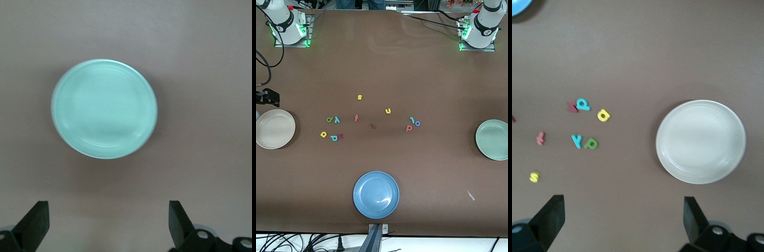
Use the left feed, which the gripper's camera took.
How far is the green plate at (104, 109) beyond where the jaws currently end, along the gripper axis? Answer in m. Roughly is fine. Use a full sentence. The forward offset of the green plate at (104, 109) from the gripper's fingertips along the gripper's axis is 0.25m.
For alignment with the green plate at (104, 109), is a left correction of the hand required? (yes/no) yes
